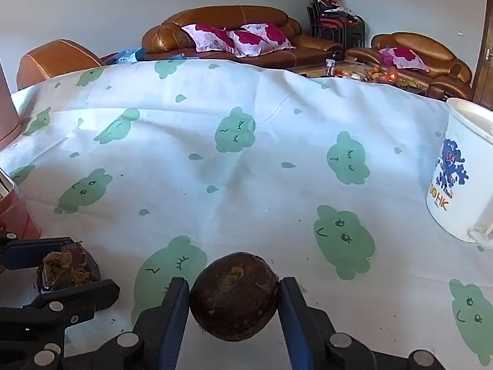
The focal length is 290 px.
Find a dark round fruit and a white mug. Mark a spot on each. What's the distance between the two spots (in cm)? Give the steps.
Dark round fruit: at (234, 297), depth: about 10.9 cm
White mug: at (472, 179), depth: about 15.4 cm
Offset across the image: about 18.5 cm
Depth offset = 15.4 - 10.9 = 4.5 cm
Straight-line distance = sqrt(offset across the image^2 + depth offset^2) = sqrt(18.5^2 + 4.5^2) = 19.0 cm
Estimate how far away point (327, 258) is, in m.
0.175
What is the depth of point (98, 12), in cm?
184.8
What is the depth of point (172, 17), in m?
2.278
